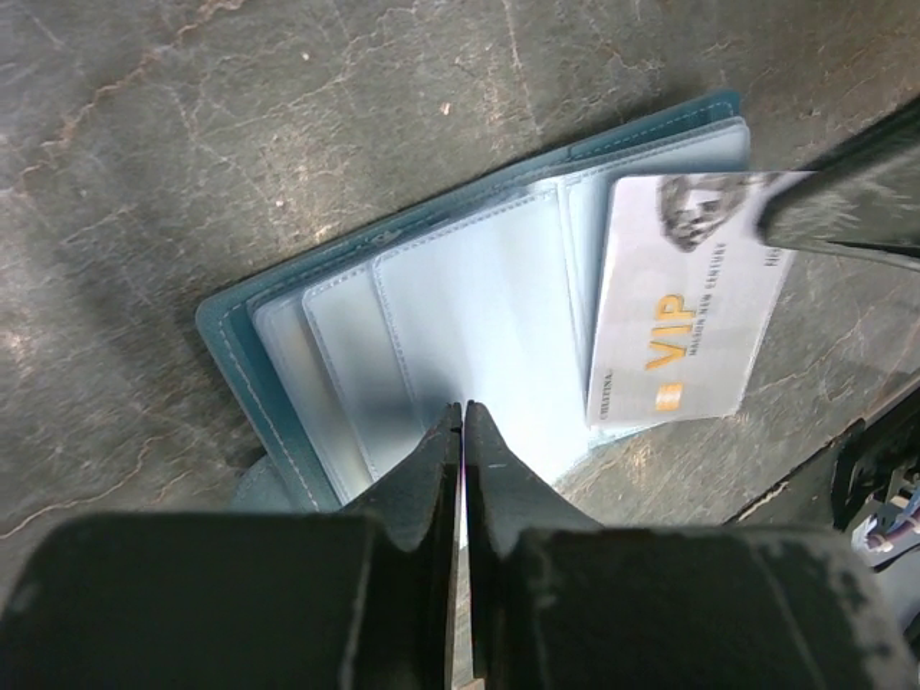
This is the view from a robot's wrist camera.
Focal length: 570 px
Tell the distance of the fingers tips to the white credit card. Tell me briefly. From the fingertips, the distance to the white credit card comes to 76 millimetres.
